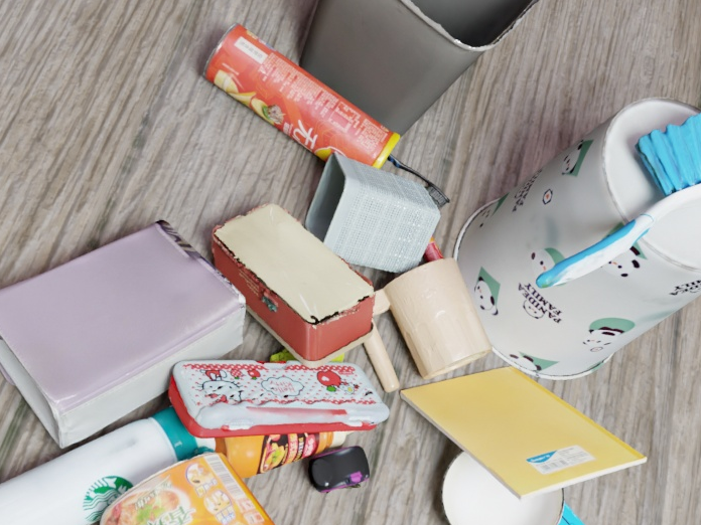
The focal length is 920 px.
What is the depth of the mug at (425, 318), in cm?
95.9
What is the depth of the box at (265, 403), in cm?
83.4
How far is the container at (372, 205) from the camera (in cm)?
95.9
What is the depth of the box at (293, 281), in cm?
88.7
